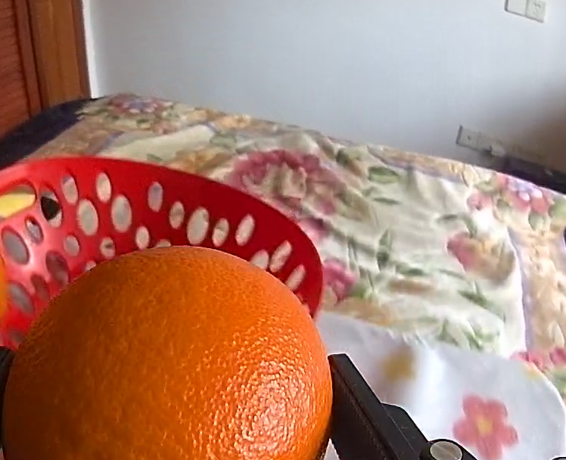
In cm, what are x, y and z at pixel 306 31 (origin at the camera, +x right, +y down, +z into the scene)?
(13.0, -81.7, 182.3)

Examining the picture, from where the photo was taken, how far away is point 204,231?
13.64 inches

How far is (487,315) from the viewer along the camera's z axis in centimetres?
77.9

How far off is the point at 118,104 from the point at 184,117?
0.697 ft

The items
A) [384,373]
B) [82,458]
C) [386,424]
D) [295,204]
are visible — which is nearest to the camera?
[82,458]

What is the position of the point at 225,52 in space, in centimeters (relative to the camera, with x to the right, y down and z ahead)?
(-22.9, -79.0, 196.4)

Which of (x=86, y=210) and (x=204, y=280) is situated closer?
(x=204, y=280)

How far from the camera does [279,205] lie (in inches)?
38.58

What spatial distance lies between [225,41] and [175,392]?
81.04 inches

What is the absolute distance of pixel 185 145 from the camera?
1133 mm

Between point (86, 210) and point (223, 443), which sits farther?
point (86, 210)

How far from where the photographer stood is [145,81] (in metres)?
2.14

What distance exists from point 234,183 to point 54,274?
724mm

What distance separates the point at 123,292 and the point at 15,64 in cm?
121.5

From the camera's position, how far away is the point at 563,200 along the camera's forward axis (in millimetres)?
1088

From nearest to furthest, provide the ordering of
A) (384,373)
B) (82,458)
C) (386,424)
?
(82,458)
(386,424)
(384,373)

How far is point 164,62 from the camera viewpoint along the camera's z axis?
2061mm

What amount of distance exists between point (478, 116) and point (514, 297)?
1.23 m

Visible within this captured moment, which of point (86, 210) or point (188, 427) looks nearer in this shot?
point (188, 427)

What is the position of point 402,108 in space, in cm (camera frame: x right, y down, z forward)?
(52.8, -50.4, 190.2)

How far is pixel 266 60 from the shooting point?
6.376ft

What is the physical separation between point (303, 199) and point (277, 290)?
35.77 inches

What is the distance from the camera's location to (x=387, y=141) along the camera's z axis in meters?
2.01
